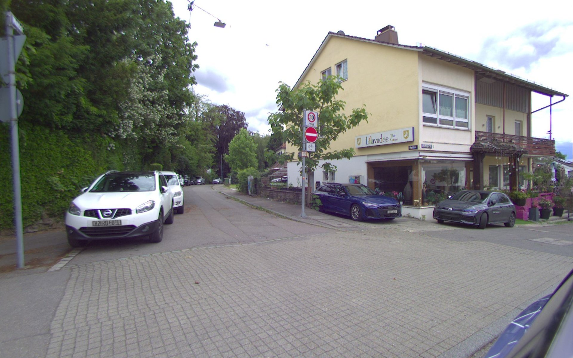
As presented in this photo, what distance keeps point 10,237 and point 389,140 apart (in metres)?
13.8

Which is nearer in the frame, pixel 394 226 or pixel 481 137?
pixel 394 226

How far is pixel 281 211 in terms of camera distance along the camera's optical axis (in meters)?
12.3

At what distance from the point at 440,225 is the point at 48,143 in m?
12.8

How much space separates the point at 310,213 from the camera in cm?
1199

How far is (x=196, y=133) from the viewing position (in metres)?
56.1

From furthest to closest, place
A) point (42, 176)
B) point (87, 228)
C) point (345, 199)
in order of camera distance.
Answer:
point (345, 199) → point (42, 176) → point (87, 228)

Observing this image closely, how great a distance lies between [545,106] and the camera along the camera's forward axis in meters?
20.5

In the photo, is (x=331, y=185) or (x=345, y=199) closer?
(x=345, y=199)

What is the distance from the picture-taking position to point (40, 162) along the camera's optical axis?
755 cm

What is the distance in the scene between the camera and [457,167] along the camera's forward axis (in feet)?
48.2

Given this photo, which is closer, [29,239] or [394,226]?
[29,239]

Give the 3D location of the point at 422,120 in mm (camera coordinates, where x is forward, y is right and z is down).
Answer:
(12808, 6039, -2298)

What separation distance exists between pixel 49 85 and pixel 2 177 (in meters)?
2.25

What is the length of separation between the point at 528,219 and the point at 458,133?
6.42 meters

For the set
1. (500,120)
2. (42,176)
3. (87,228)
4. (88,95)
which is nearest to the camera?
(87,228)

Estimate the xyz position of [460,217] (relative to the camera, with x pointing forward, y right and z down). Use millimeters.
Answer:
(11315, 6771, 1560)

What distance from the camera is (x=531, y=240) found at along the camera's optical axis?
8.72 metres

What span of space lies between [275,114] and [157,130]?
5869 mm

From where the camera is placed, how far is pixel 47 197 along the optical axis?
7.86 metres

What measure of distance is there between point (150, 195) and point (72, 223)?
4.87 ft

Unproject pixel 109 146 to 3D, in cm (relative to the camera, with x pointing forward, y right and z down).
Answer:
(1054, -616, -100)

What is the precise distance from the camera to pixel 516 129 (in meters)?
20.2
